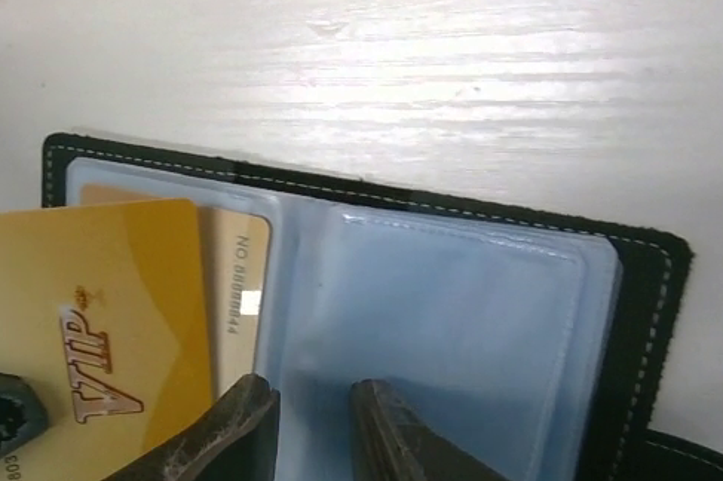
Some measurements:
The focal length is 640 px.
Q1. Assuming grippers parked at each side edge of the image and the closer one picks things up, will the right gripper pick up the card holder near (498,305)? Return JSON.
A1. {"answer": "yes"}

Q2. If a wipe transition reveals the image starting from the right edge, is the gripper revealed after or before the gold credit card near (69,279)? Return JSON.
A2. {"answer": "before"}

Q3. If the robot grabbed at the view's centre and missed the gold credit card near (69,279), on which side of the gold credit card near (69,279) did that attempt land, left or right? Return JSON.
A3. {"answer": "right"}

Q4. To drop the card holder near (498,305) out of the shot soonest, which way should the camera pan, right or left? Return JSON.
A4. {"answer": "left"}

